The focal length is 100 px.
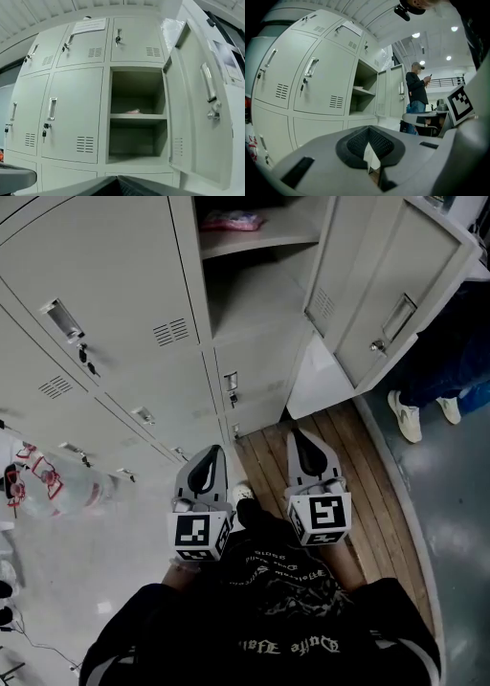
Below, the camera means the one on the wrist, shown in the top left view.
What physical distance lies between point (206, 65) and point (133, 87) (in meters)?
0.50

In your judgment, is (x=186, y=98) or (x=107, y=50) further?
(x=107, y=50)

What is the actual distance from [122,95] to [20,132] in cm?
70.3

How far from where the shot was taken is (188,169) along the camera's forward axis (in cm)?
20.3

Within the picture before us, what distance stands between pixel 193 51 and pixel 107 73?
13.05 inches

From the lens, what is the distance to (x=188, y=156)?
0.22 m

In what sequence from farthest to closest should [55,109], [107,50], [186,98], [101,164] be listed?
[107,50] > [55,109] > [101,164] > [186,98]

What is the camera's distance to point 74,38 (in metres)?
0.59

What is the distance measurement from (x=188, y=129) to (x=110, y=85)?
344 millimetres

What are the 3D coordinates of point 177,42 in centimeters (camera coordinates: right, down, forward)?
(18.7, -19.6, 33.4)

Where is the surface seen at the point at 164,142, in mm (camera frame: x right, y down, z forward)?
(232, 230, 501)

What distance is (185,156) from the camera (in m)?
0.24

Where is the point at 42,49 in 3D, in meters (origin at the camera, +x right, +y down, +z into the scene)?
(-0.512, -0.352, 0.581)

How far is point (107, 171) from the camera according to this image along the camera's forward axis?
30.7 centimetres

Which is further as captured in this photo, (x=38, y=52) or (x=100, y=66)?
(x=38, y=52)

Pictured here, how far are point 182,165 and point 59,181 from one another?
0.46 metres

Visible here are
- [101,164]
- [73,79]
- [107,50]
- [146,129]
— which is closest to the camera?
[101,164]

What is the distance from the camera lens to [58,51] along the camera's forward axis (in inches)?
21.66

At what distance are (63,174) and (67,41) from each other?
71.2 cm

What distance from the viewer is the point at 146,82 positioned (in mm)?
629

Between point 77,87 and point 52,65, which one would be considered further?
point 52,65

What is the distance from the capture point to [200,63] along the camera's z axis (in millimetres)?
242

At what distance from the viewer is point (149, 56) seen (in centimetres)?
51.2
